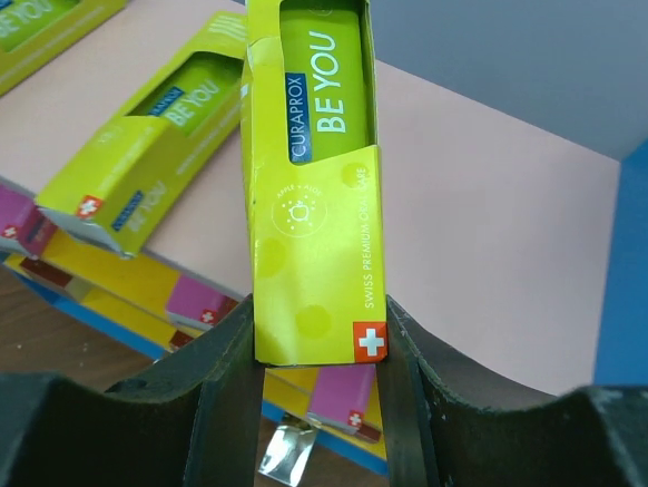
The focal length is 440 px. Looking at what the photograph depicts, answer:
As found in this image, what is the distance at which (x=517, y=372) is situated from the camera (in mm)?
214

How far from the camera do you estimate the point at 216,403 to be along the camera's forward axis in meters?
0.074

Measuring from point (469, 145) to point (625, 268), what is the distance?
0.115 meters

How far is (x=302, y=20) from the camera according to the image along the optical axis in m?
0.147

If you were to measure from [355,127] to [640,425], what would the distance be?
122 mm

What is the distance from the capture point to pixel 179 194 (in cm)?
23.8

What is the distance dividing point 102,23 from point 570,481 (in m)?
0.352

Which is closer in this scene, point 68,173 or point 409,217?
point 68,173

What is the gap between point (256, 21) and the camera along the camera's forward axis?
142mm

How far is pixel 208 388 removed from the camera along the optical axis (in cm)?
7.1

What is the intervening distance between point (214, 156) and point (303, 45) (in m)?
0.122

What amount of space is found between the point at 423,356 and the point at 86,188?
0.539 feet

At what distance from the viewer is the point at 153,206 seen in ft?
0.701

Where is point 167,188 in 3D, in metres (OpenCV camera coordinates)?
(-0.079, -0.027, 0.220)

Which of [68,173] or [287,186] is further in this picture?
[68,173]

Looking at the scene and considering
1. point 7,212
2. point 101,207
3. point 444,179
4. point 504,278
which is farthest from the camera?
point 7,212

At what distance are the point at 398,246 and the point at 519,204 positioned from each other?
0.284 ft

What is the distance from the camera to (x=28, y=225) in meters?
0.327

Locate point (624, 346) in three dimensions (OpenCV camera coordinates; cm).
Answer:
(14.4, 4.9, 20.6)

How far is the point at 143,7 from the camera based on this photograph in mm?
307

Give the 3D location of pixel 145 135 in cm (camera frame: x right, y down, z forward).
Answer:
(-8.3, -5.0, 20.4)

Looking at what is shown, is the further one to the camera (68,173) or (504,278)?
(504,278)

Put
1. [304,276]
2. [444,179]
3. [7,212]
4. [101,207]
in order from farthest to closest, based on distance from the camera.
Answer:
[7,212]
[444,179]
[101,207]
[304,276]
